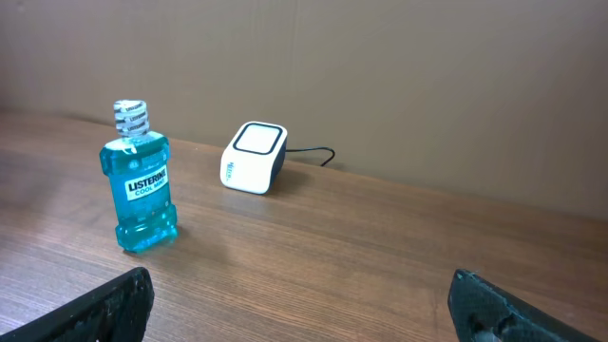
**What's the distance from my viewpoint to point [506, 177]? (Unit: cm) Just the number.**
58.5

**Checking: how far is point [209, 291] from my camera right now? (Unit: cm) Just the number.**
32.5

**How far does the camera sit from point [249, 229]? (Unit: cm) Just the number.**
43.1

